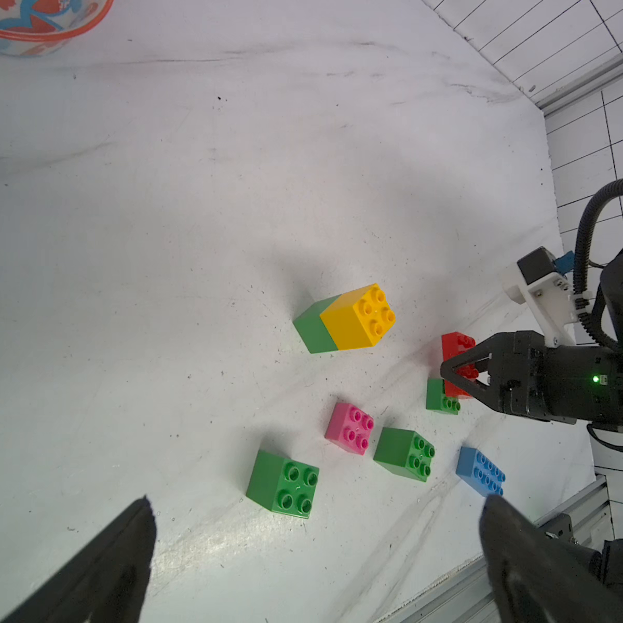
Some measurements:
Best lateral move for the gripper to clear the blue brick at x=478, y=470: left.
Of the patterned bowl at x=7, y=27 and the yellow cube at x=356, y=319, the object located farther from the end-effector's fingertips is the patterned bowl.
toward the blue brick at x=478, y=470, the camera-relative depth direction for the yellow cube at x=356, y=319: farther
